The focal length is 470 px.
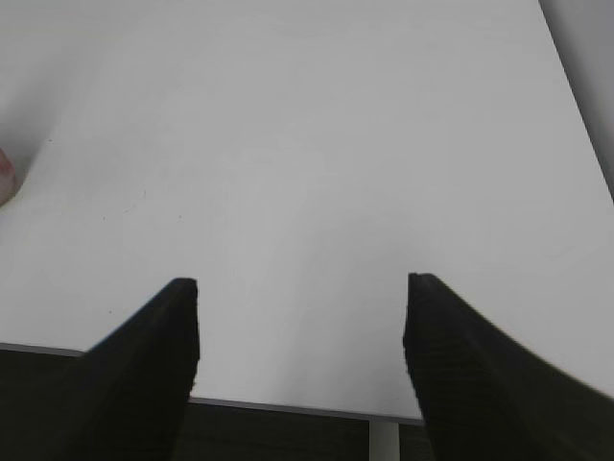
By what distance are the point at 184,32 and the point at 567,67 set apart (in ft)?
1.592

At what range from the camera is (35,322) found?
36.7cm

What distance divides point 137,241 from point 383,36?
39.5cm

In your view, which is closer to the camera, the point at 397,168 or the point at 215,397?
the point at 215,397

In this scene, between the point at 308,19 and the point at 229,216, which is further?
the point at 308,19

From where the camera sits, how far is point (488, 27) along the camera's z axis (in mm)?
617

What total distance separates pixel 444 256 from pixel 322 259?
0.106 metres

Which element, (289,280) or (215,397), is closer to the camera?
(215,397)

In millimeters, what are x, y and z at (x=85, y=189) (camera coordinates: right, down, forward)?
(-209, -22, 444)

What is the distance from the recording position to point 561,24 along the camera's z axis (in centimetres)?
63.5

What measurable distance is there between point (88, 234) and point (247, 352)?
17.9 cm

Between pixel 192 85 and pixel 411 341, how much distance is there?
479mm

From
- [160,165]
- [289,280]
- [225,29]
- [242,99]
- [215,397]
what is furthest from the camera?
[225,29]

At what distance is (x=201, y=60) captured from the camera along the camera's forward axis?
22.08 inches

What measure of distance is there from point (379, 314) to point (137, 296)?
0.195 metres

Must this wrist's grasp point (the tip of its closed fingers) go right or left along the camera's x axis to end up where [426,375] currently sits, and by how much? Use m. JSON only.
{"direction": "right", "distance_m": 0.027}

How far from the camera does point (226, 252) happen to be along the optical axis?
1.339 ft

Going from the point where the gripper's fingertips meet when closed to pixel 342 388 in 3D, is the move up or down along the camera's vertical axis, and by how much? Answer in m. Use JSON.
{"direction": "down", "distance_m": 0.102}

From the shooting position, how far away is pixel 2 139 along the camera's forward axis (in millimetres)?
477

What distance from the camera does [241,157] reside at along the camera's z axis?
0.473 meters

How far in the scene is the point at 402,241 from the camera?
0.419 m

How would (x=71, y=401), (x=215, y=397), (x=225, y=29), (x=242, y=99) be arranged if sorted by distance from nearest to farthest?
(x=71, y=401) → (x=215, y=397) → (x=242, y=99) → (x=225, y=29)

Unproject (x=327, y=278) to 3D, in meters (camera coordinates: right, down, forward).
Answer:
(0.015, 0.055, 0.396)

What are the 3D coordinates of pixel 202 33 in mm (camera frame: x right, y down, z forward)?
(-133, -225, 593)

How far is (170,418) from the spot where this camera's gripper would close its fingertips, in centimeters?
4.0

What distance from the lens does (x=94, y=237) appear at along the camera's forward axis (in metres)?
0.413

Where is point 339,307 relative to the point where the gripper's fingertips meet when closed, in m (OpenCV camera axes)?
(0.025, 0.051, 0.259)
